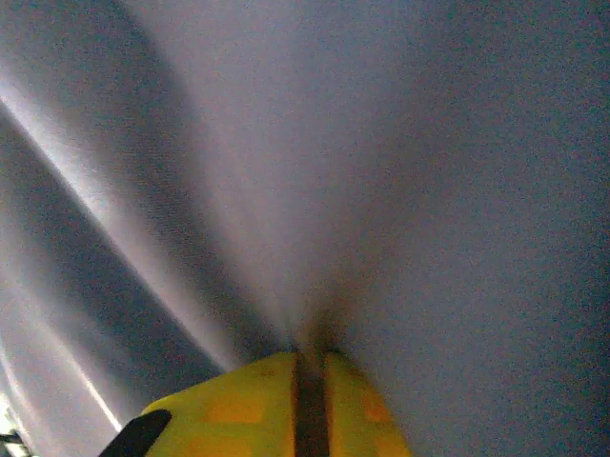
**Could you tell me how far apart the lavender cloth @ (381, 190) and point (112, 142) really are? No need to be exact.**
8 cm

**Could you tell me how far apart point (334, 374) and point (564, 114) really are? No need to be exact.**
6 cm

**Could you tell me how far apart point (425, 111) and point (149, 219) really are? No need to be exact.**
8 cm

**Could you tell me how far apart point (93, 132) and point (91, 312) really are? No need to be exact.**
7 cm

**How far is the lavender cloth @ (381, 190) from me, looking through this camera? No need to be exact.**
7 cm

